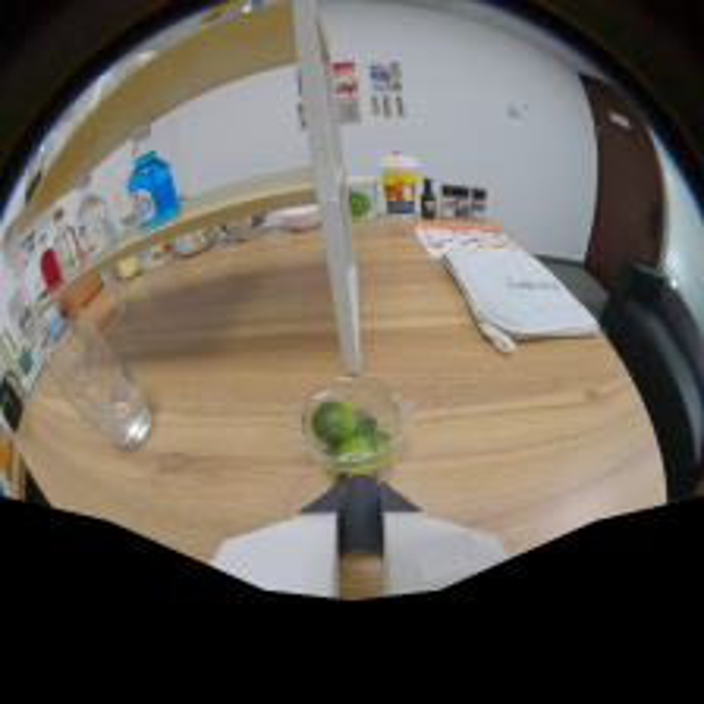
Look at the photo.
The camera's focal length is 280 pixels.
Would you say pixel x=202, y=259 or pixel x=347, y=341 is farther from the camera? That would be pixel x=202, y=259.
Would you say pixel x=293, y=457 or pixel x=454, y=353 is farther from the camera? That would be pixel x=454, y=353.
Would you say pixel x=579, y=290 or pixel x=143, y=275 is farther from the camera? That would be pixel x=579, y=290.
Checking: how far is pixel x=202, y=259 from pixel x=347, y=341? The distance is about 492 millimeters.
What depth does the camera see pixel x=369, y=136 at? The depth is 1391 millimeters.
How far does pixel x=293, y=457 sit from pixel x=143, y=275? Straight line: 687 millimeters.
